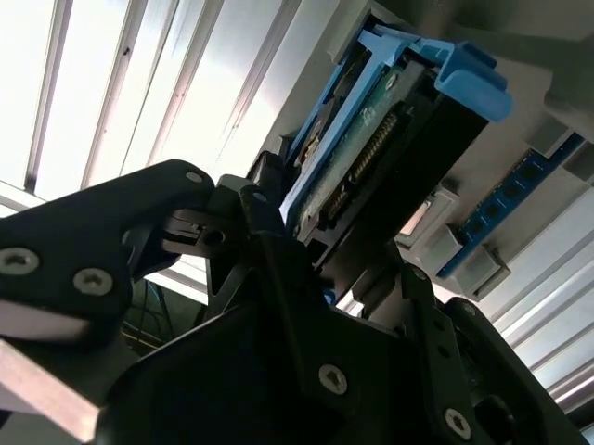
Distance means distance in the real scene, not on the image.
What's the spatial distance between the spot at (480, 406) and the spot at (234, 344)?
2.6 inches
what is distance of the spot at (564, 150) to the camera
8.6 inches
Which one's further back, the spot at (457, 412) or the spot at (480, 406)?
the spot at (480, 406)
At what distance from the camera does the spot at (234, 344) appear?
2.8 inches
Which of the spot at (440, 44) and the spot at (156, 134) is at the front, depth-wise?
the spot at (440, 44)
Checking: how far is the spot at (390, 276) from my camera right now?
4.6 inches
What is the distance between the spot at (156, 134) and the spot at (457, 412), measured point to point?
9.8 inches
